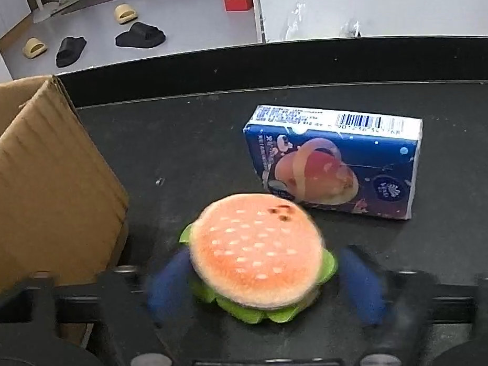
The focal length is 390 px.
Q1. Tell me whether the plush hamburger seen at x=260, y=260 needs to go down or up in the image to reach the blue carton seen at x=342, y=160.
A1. Up.

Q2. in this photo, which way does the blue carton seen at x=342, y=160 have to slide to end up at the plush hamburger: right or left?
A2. Left.

